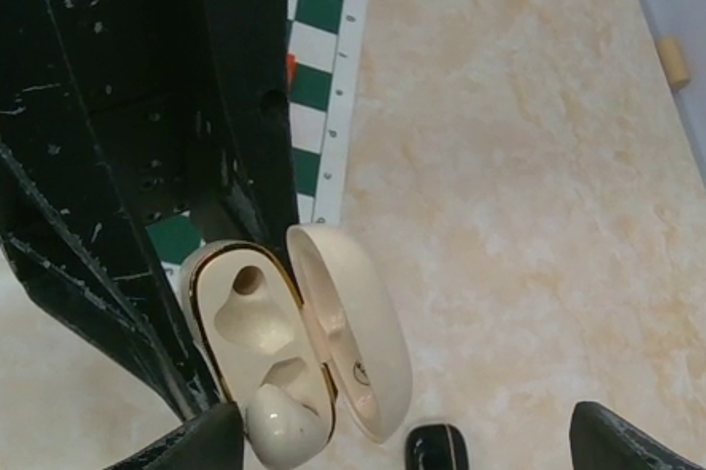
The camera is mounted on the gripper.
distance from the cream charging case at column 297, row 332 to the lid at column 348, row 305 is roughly 2.0 cm
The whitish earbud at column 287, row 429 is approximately 1.8 cm in width.
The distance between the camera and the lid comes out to 14.3 cm.
